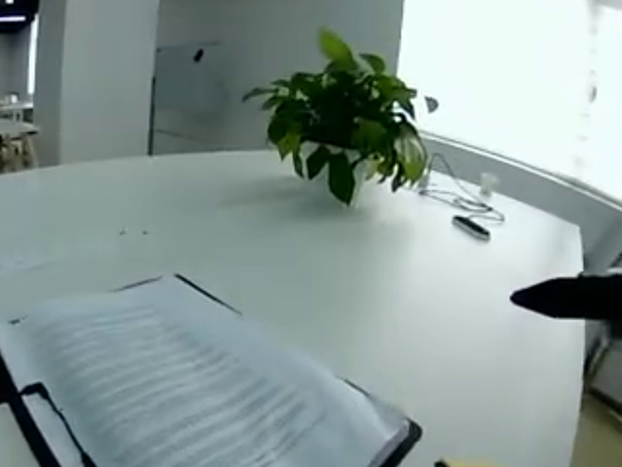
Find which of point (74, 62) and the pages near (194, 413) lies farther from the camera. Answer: point (74, 62)
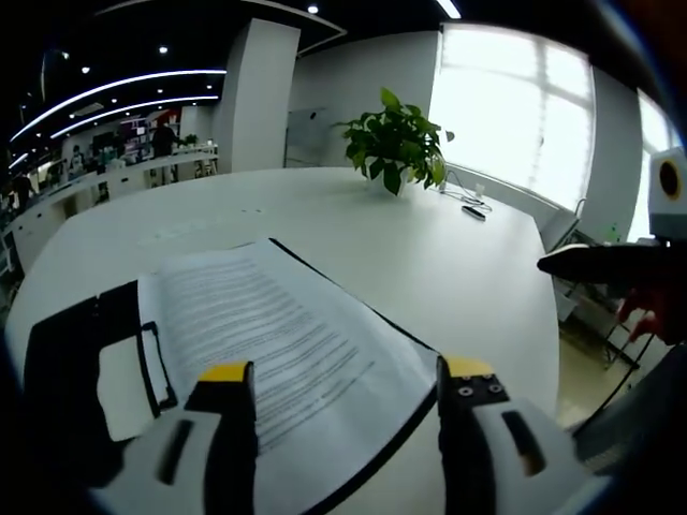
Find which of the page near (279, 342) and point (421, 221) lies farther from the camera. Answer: point (421, 221)
